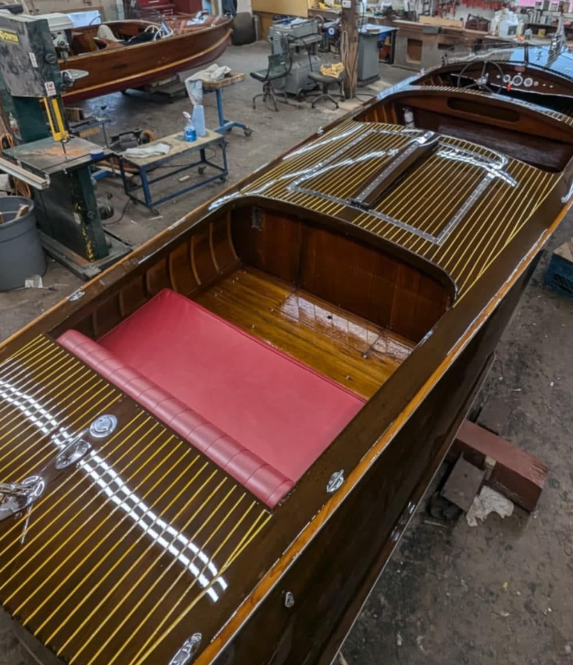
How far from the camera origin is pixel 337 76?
677 cm

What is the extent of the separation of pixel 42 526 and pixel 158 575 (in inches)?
13.5

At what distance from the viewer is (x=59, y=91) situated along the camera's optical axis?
320 centimetres

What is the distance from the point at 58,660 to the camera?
3.56 feet

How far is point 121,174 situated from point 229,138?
1.82 m

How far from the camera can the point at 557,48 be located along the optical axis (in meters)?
4.40

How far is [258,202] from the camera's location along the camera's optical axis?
8.33ft

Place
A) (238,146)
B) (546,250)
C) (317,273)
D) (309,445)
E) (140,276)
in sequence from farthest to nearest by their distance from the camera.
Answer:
(238,146), (546,250), (317,273), (140,276), (309,445)

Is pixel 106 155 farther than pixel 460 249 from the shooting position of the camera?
Yes

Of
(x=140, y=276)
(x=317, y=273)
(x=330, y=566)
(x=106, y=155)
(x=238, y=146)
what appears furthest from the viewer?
(x=238, y=146)

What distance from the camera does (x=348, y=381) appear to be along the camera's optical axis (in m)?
2.26

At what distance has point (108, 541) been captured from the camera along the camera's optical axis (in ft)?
4.03

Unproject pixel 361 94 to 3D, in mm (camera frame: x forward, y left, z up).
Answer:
(7160, -1057, 3356)

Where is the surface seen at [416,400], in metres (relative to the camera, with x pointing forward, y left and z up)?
(1.63, -0.42, -0.22)

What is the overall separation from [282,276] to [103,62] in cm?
421

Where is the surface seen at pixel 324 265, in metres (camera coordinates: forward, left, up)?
(2.56, -0.19, 0.34)

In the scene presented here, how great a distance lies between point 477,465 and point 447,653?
0.81 m

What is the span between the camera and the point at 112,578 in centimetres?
117

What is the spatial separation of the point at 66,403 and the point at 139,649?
0.77m

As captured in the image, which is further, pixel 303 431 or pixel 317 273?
pixel 317 273

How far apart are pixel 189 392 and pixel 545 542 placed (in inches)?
65.2

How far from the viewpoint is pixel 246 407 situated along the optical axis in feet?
6.25

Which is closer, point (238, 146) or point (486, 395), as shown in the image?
point (486, 395)
